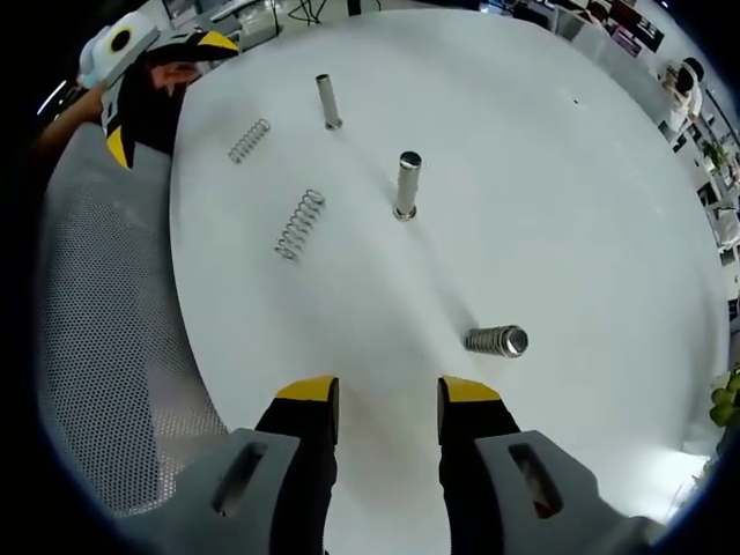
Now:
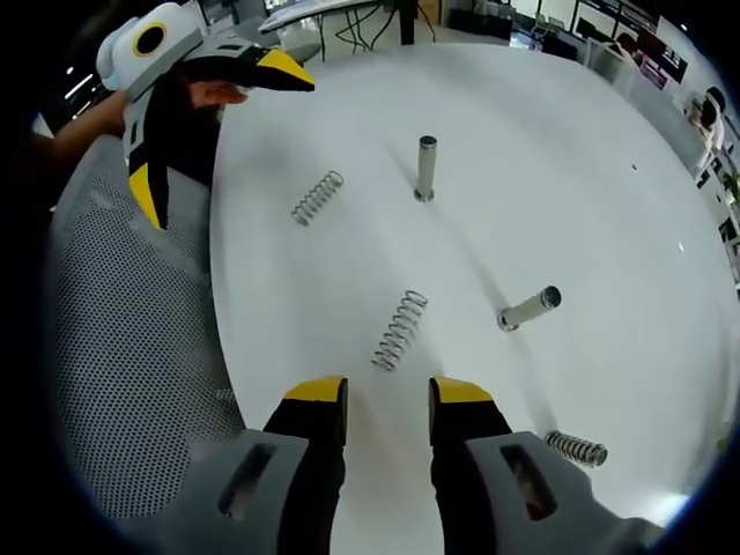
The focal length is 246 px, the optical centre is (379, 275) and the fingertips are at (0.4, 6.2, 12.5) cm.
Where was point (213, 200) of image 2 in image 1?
[172, 163]
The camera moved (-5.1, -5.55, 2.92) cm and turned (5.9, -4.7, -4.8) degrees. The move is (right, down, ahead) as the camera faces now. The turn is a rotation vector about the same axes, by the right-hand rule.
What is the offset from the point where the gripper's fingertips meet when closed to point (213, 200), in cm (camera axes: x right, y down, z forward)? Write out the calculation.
In image 1: (172, 163)
Lens distortion: too large to triangulate
Depth ≈ 21.9 cm
Right of the camera ≈ -18.5 cm
Down from the camera ≈ -8.3 cm
From the fingertips = (right, down, depth) - fingertips = (-18.5, -8.3, 21.9) - (0.4, 6.2, 12.5) = (-18.9, -14.5, 9.4) cm
Is that point where the fingertips would close? no
